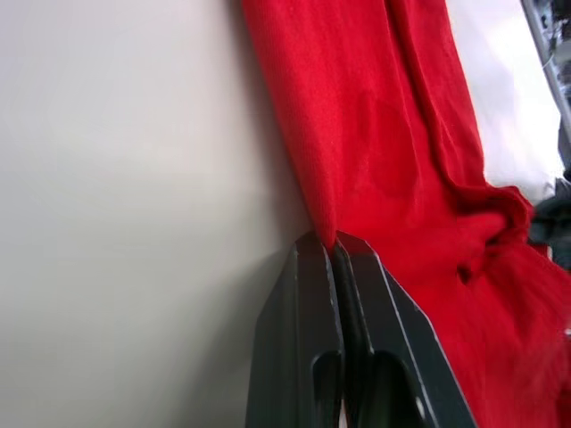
- measured depth of the spot at (346, 198): 103 mm
- the spot at (390, 296) observed depth: 66 mm
- which farther the spot at (227, 172) vs the spot at (537, 282): the spot at (537, 282)
- depth reading for the spot at (323, 258): 73 mm
- the spot at (470, 209) camera depth: 180 mm
